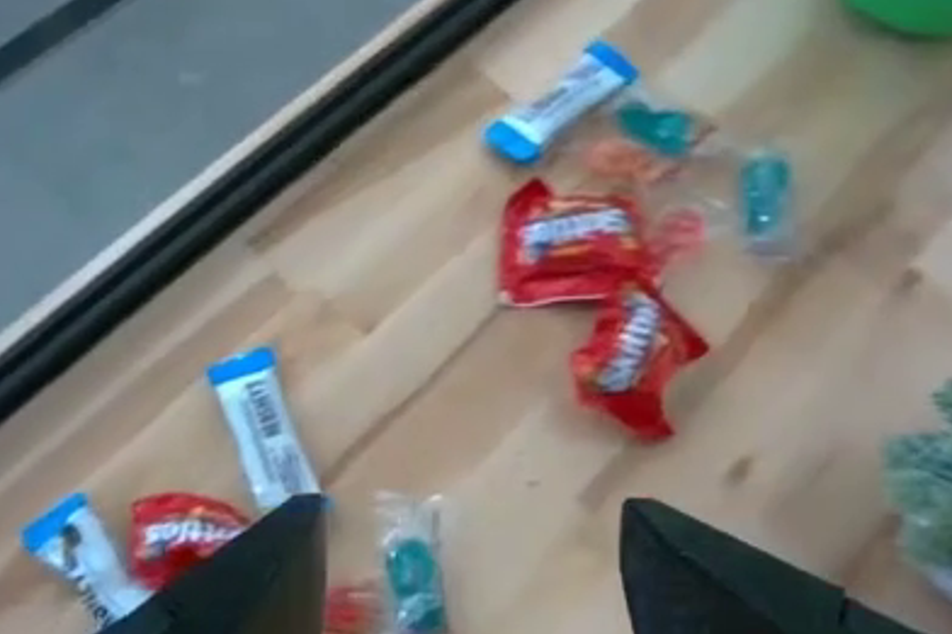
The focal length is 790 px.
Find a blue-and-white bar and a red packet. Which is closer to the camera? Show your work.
Blue-and-white bar: at (258, 426), depth ≈ 38.0 cm
Red packet: at (185, 535), depth ≈ 34.5 cm
Compare the depths: 34.5 < 38.0
Answer: red packet
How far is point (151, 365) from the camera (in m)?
0.41
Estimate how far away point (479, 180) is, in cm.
43.9
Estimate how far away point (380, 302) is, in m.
0.42
